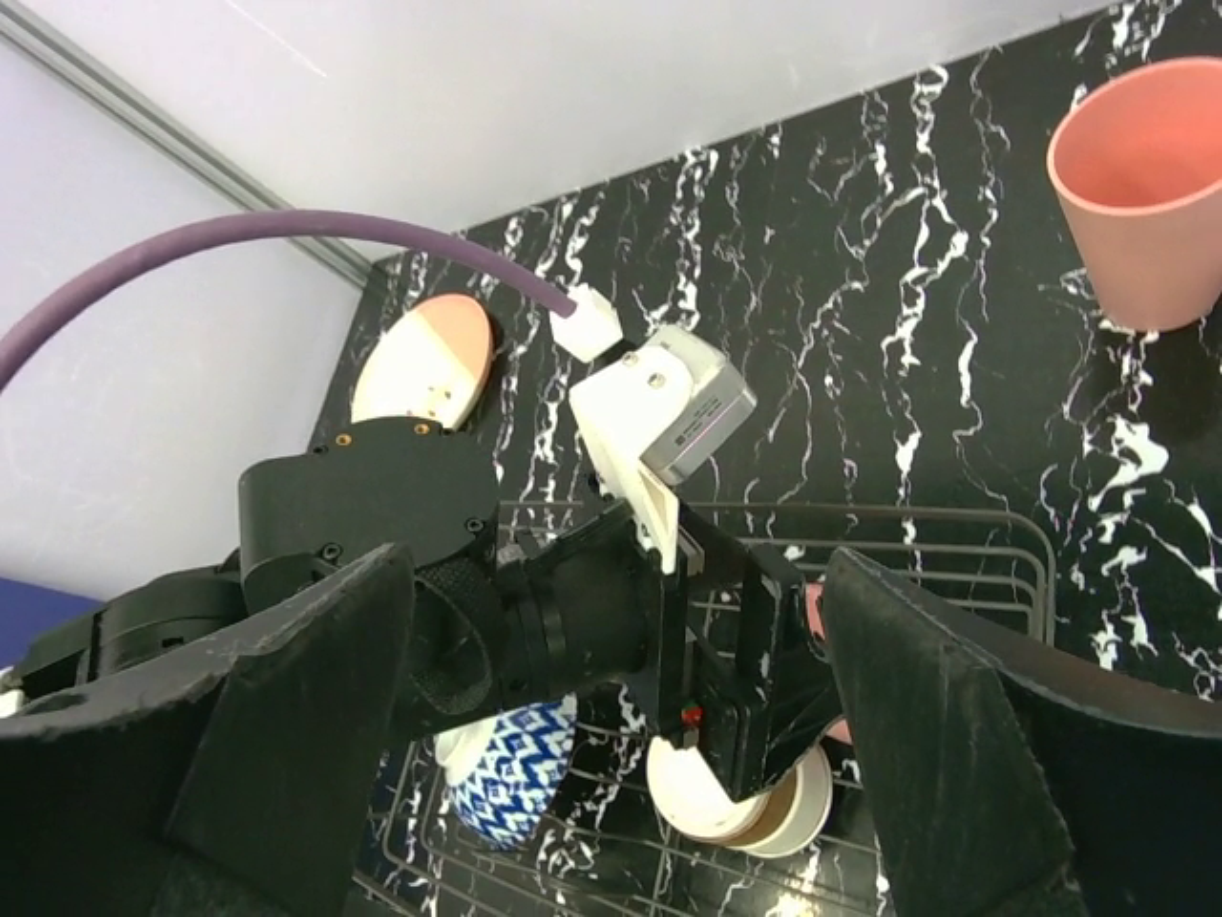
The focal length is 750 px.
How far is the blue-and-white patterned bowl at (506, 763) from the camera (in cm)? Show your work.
Real size ~ 7.6 cm
Edges: (451, 796), (568, 762)
Apparent size = sqrt((568 - 451)**2 + (796 - 762)**2) = 122 px
Distance = focal length * real size / apparent size = 750 * 7.6 / 122 = 46.7 cm
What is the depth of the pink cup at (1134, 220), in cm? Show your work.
Real size ~ 14.0 cm
Edges: (1134, 71), (1134, 329)
Apparent size = 329 - 71 = 258 px
Distance = focal length * real size / apparent size = 750 * 14.0 / 258 = 40.7 cm
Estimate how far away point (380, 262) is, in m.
1.002
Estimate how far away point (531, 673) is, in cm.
25.6
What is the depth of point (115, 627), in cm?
23.0
